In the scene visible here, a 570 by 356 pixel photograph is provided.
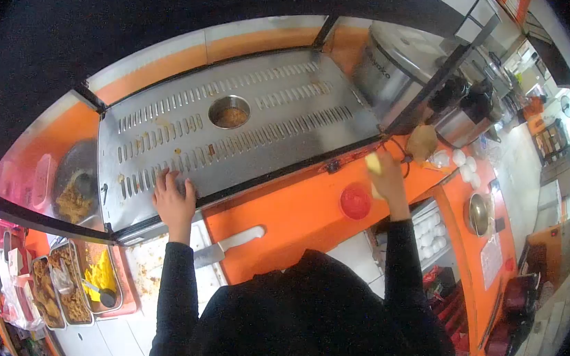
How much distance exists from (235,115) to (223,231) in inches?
12.97

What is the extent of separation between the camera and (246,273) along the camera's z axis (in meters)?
0.535

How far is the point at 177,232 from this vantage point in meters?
0.395

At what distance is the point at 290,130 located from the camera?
566mm

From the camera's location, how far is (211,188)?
49.0cm

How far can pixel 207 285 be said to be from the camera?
499mm

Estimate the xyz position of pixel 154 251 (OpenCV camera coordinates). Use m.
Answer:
(-0.383, 0.215, 0.513)

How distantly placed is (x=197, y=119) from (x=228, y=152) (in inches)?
5.83

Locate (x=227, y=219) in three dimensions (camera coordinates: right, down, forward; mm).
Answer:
(-163, 116, 579)

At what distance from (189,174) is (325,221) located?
410mm

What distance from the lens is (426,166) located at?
0.745m

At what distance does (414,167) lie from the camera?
74.8 cm

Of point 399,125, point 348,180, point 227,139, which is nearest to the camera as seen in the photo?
point 227,139

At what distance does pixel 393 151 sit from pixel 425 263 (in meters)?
0.851

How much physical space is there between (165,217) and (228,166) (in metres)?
0.195

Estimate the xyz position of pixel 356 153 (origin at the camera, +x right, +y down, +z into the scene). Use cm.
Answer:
(21.4, -7.5, 60.8)

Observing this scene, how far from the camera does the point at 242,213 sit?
0.591 metres

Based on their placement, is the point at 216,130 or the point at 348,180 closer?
the point at 216,130

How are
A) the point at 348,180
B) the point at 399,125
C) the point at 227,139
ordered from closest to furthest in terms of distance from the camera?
the point at 227,139, the point at 399,125, the point at 348,180

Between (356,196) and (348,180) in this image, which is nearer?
(356,196)

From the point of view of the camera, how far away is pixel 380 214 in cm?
60.2

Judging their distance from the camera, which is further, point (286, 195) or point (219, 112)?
point (286, 195)

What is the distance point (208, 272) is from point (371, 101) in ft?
2.490
